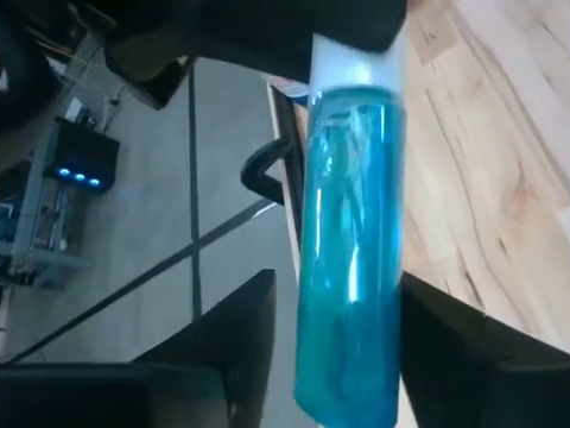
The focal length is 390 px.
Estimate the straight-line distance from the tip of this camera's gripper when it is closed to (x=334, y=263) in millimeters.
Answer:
37

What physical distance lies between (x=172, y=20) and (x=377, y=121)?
0.065m

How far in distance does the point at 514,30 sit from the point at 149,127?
9.961 ft

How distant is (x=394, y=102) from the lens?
0.257 feet

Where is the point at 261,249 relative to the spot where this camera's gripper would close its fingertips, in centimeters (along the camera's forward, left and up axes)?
(166.7, 11.8, -14.2)

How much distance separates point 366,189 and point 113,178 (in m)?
3.518

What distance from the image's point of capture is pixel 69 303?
3135 mm

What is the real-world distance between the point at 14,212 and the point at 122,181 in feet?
2.468

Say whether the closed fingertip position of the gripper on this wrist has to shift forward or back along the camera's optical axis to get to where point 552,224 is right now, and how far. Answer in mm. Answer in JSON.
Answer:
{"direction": "forward", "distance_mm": 187}

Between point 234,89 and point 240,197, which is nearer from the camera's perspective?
point 240,197

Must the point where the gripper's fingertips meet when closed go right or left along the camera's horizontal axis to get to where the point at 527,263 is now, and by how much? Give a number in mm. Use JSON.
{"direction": "right", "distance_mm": 182}

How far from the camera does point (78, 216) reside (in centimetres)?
340.5

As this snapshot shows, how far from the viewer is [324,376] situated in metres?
0.072

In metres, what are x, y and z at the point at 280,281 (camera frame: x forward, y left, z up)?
(1.639, 0.016, -0.286)

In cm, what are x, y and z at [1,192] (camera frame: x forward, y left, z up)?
(276.1, 199.7, 15.4)

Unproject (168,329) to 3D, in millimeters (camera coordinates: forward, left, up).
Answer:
(2112, 637, -633)

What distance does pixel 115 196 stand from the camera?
3119mm

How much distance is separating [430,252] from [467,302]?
0.186 ft

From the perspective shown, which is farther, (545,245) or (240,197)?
(240,197)

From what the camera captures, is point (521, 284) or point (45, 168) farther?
point (45, 168)

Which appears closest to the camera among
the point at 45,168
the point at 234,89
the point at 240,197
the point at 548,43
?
the point at 548,43

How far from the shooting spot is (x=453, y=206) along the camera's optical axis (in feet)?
1.172

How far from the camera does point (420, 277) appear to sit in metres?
0.359

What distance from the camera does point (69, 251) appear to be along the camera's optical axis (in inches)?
126.94

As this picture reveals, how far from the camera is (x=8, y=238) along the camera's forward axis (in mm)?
2720

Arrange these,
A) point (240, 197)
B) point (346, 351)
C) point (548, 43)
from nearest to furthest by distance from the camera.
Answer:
point (346, 351) → point (548, 43) → point (240, 197)

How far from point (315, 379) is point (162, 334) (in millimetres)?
2267
